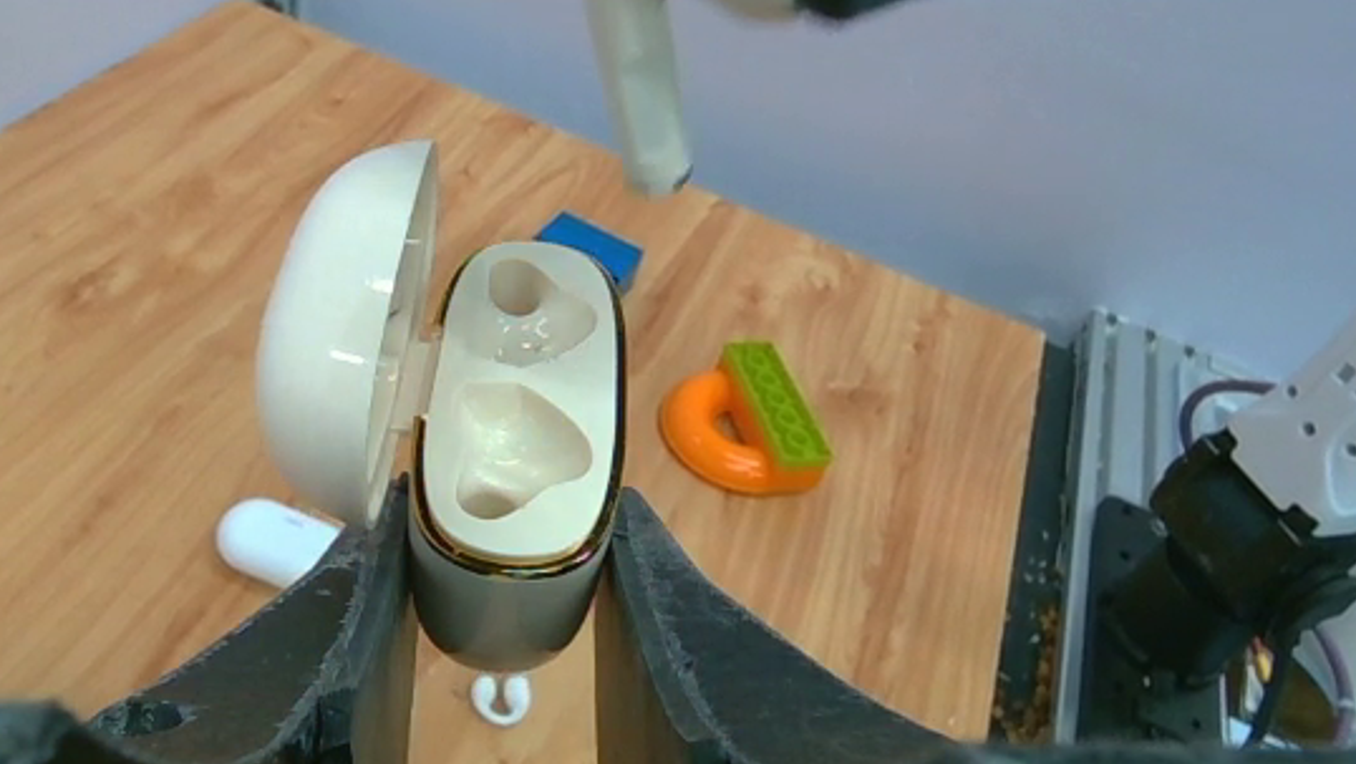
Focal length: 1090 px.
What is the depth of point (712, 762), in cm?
6.4
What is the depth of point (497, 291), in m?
0.140
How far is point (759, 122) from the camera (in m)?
0.856
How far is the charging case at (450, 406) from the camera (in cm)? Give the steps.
Actual span ≈ 4.2 cm
Edge pixels: (277, 282), (611, 522)
Span in pixels = √((611 - 277)² + (522 - 282)²) = 411 px
Depth = focal length × actual span / span in pixels = 1090 × 4.2 / 411 = 11.1 cm
